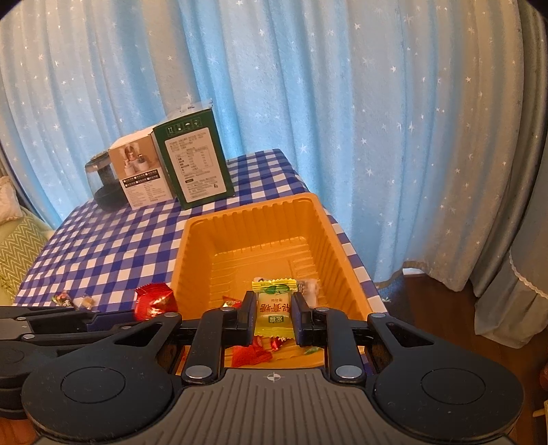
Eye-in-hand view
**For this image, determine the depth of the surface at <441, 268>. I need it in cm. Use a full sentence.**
The surface at <441, 268> sits 107.0 cm from the camera.

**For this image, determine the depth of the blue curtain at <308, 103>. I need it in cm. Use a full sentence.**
The blue curtain at <308, 103> sits 73.5 cm from the camera.

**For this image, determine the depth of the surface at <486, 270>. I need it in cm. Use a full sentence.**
The surface at <486, 270> sits 88.2 cm from the camera.

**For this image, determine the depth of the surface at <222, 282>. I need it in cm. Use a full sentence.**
The surface at <222, 282> sits 37.5 cm from the camera.

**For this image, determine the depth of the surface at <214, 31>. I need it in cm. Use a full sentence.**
The surface at <214, 31> sits 58.7 cm from the camera.

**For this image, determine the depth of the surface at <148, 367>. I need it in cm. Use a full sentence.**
The surface at <148, 367> sits 5.5 cm from the camera.

